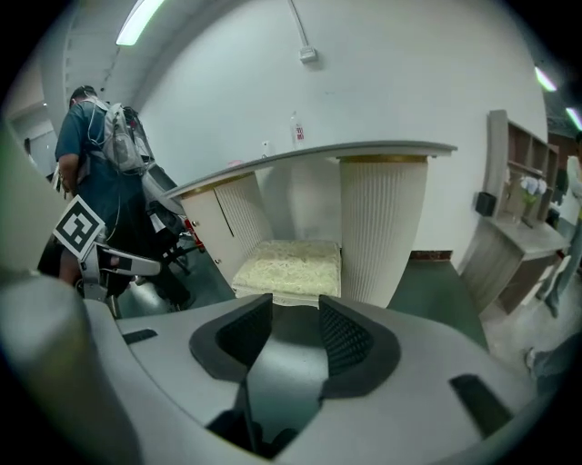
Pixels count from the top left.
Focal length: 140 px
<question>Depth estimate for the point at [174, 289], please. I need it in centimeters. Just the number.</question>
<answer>68.9</answer>
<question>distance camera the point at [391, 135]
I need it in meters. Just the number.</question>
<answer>0.505</answer>
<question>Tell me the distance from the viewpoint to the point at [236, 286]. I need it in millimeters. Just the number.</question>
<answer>418</answer>
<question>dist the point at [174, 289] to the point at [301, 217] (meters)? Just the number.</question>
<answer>0.991</answer>
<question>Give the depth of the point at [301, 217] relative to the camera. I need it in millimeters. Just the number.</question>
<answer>944</answer>
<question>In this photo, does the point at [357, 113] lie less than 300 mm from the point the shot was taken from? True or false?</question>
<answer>False</answer>
